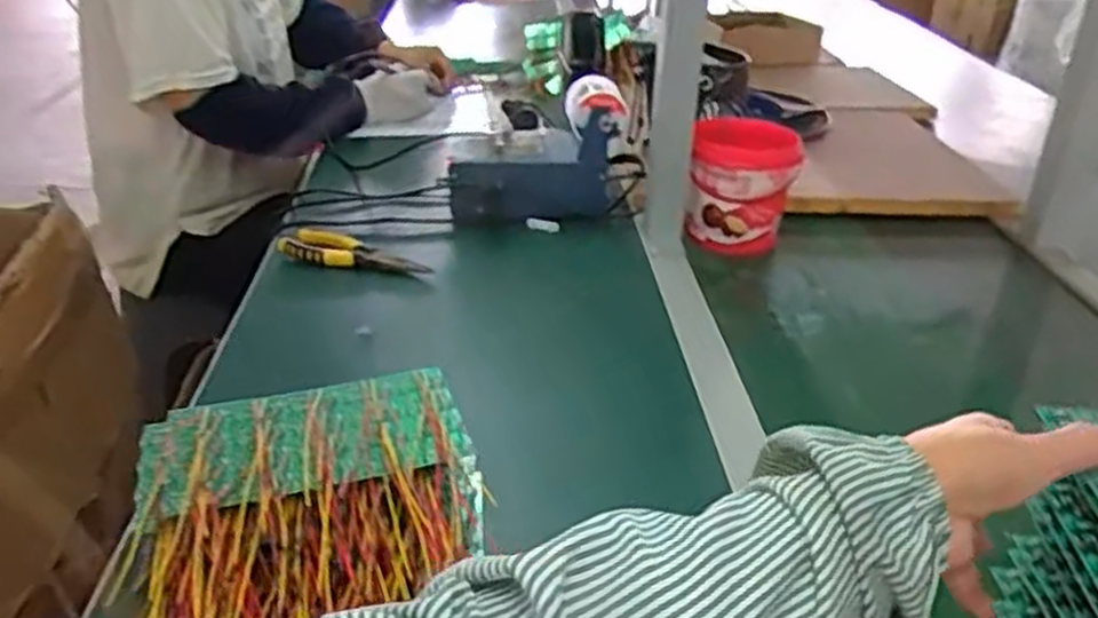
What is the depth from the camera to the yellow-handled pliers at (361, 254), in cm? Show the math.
Edge pixels: (275, 242), (431, 268)
Actual span across the line of sight ≈ 16.2 cm
Span in the image = √((431 − 275)² + (268 − 242)²) = 158 px
Focal length ≈ 920 px
Distance from the camera = focal length × actual span / span in the image = 920 × 16.2 / 158 = 94.3 cm
